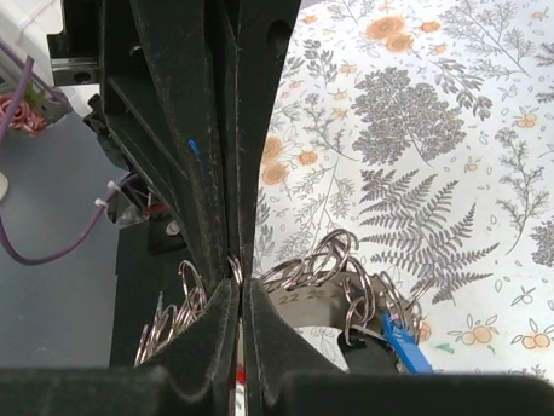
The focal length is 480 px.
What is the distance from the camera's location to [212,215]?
0.144 meters

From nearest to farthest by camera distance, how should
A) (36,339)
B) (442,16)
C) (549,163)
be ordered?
1. (549,163)
2. (36,339)
3. (442,16)

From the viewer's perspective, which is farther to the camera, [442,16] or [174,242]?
[442,16]

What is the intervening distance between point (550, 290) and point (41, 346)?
47.5 centimetres

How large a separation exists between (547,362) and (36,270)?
534mm

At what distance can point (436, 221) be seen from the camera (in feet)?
1.352

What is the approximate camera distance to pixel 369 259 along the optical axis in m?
0.412

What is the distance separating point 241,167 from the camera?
0.469 ft

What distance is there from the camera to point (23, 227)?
62.4cm

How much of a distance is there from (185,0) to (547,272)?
0.337 meters

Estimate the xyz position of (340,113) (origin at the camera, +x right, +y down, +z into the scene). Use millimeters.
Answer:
(69, -104, 533)

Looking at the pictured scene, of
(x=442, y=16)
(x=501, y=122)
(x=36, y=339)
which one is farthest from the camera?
(x=442, y=16)

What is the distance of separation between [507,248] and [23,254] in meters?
0.549

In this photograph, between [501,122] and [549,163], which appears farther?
[501,122]

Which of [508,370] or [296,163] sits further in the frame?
[296,163]

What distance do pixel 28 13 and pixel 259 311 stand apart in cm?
40.0

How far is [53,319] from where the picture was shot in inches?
19.70

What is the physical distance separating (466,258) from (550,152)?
12.1 cm

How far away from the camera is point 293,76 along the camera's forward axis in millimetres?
604

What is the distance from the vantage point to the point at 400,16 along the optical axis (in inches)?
23.65

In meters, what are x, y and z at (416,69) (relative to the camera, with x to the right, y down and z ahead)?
(0.151, -0.150, 0.533)

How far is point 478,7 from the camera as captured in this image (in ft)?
1.833

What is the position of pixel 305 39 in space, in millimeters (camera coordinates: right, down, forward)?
(37, -224, 645)
